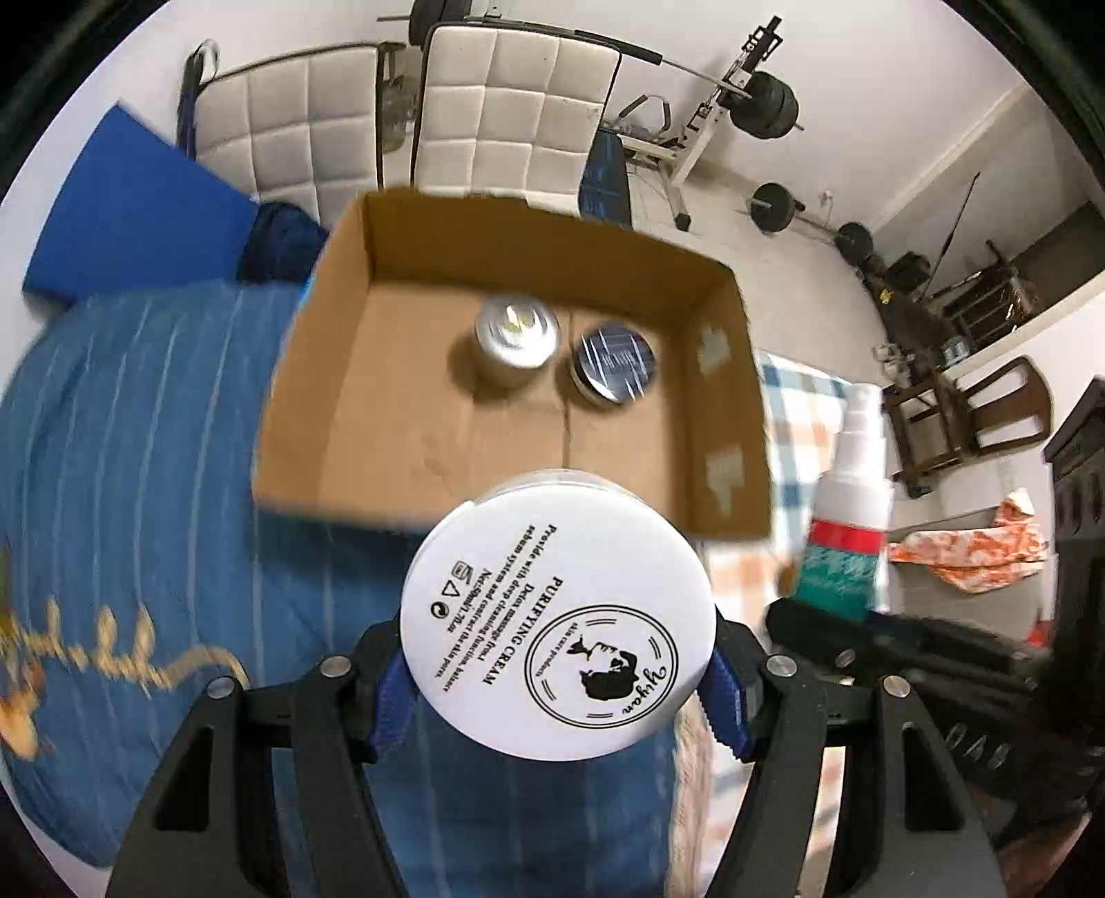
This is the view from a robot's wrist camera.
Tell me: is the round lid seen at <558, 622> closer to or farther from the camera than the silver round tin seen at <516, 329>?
Closer
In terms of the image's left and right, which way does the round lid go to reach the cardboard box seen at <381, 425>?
Left
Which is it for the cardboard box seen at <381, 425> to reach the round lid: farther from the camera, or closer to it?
Closer
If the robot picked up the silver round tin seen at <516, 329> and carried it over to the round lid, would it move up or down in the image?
Down
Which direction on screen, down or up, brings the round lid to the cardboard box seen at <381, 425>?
Up
